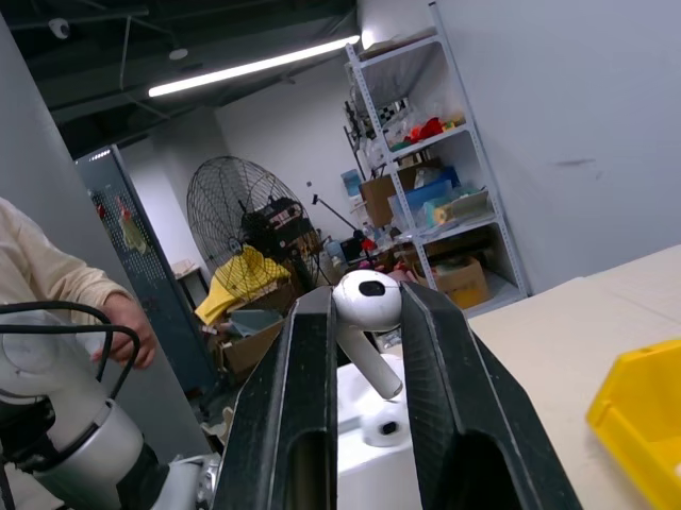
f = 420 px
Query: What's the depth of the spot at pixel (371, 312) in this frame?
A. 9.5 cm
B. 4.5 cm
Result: A
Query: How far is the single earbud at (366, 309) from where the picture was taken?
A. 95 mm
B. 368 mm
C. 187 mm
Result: A
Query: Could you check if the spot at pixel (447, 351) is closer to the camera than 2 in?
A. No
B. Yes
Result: A
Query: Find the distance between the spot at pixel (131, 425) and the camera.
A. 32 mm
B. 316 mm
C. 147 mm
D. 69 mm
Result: B
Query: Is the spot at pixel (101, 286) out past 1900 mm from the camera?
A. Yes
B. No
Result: B
